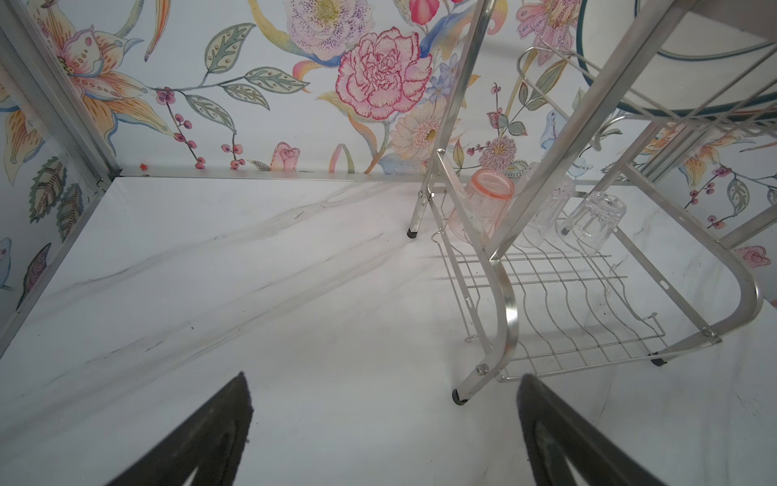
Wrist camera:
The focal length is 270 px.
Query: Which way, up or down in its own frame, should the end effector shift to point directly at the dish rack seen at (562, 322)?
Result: down
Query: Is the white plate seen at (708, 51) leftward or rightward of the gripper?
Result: right
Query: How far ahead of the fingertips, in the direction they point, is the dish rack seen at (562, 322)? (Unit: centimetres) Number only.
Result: 23.5
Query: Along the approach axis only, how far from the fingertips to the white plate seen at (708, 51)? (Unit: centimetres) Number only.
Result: 13.6
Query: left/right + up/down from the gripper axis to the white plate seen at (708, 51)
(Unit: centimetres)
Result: right 20.4, then up 10.7
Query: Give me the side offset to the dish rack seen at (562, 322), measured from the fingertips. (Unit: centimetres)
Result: right 26.1
